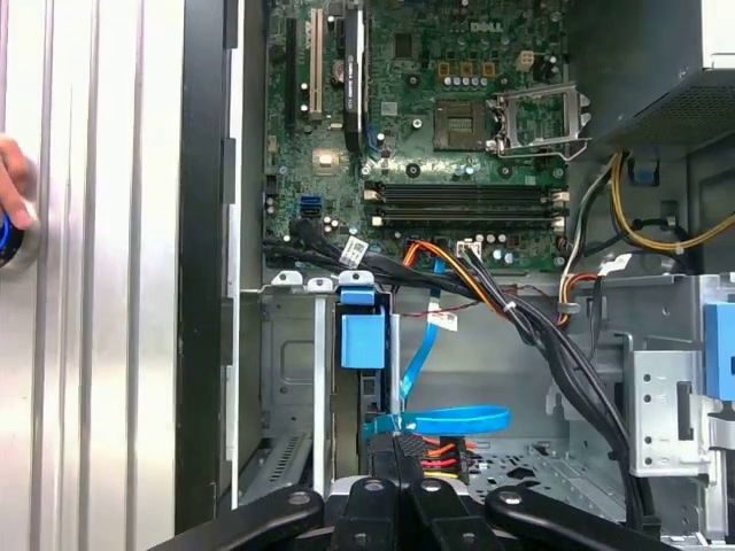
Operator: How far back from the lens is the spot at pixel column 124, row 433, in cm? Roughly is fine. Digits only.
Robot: 38
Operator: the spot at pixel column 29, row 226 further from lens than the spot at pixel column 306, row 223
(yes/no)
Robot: yes
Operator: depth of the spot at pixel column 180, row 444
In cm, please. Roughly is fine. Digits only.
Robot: 21
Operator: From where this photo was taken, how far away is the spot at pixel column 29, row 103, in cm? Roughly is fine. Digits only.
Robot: 39
